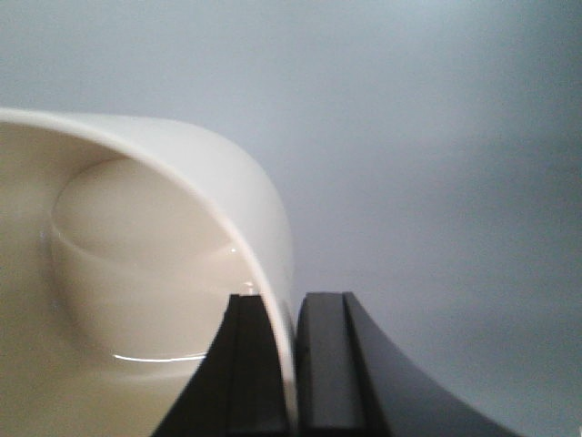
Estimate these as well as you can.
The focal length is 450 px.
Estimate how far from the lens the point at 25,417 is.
approximately 13.9 centimetres
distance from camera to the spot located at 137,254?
approximately 16.7 centimetres
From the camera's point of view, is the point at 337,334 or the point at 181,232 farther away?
the point at 181,232
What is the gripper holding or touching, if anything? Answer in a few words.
The rim of a cream-coloured cup-like object
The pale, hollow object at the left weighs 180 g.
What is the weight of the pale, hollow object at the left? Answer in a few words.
180 g
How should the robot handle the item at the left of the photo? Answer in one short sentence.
Grip it gently by the rim and keep it steady as you lift.
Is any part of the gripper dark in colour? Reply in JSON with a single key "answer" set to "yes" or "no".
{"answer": "yes"}
